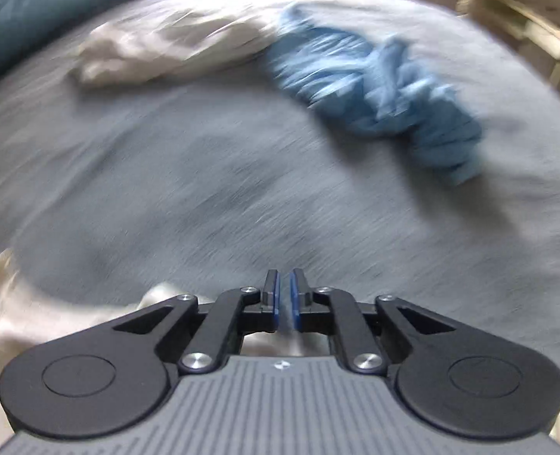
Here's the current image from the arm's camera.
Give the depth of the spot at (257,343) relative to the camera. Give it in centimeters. Its depth is about 12.0cm.
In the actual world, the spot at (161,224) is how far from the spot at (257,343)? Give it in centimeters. About 10.6cm, straight-line.
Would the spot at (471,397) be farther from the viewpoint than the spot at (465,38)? No.
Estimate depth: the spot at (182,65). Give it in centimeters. Somewhere near 28.9cm.
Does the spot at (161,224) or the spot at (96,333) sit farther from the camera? The spot at (161,224), by depth.
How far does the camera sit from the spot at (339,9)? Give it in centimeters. The camera is 49.4cm from the spot at (339,9).
